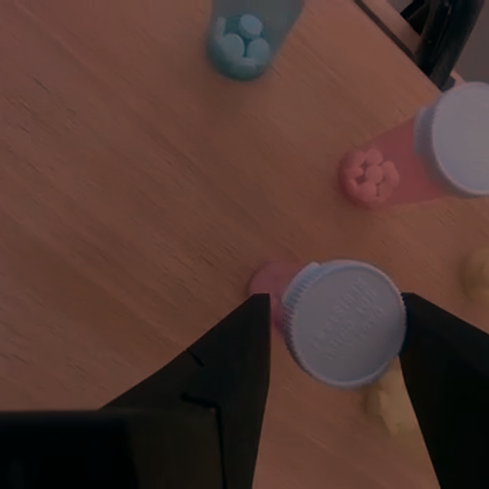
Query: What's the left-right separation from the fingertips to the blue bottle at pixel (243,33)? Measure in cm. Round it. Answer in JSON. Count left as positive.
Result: {"left_cm": 3}
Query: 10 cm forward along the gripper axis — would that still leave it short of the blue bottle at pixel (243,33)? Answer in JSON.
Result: {"answer": false}
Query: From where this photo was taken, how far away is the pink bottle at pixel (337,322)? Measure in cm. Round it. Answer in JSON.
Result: {"answer_cm": 9}
